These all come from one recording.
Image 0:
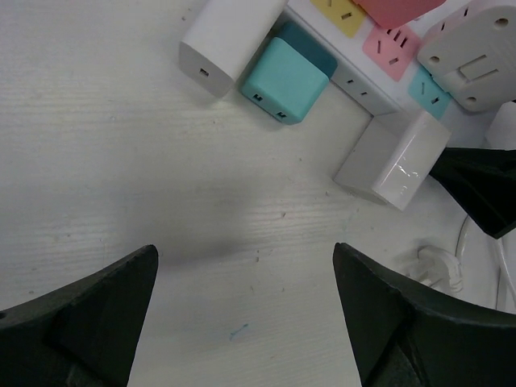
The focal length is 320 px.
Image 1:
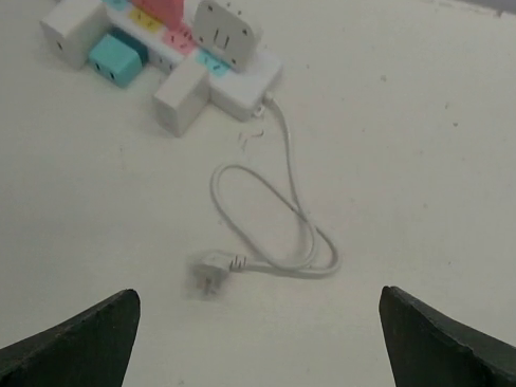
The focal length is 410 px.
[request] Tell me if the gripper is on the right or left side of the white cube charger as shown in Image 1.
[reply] Right
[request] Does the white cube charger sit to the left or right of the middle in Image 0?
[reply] Right
